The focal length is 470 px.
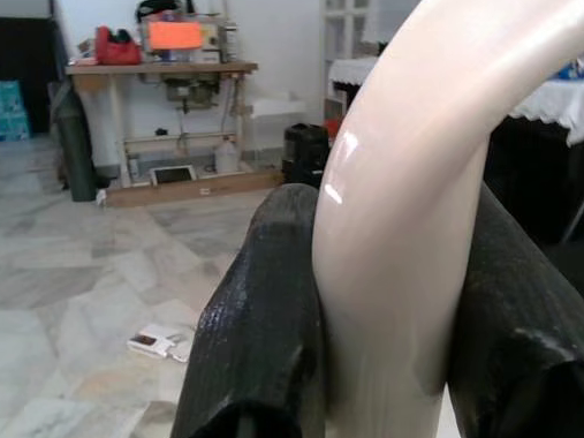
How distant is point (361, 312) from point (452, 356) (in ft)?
0.057

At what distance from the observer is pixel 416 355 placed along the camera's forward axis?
67 millimetres

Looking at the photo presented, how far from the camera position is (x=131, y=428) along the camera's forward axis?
1112 mm

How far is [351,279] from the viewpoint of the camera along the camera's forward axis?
0.060m

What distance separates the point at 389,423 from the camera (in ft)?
0.247

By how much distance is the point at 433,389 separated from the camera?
7.3 cm

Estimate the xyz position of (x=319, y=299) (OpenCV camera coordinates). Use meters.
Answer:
(0.004, 0.011, 0.066)

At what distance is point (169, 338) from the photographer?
139.0 cm

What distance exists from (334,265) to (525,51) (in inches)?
1.91

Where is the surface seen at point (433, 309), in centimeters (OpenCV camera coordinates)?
(1.9, 1.2, 6.3)

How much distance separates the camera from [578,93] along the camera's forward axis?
118.6 cm

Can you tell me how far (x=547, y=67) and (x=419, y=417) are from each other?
0.208 feet

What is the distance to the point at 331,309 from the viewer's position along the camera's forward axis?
0.065 meters

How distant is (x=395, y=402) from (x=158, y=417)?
1.201m

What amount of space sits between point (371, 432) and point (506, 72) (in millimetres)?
64

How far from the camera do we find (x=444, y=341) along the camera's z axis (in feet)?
0.221

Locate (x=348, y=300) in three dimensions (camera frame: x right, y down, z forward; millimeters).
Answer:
(8, 11, 62)
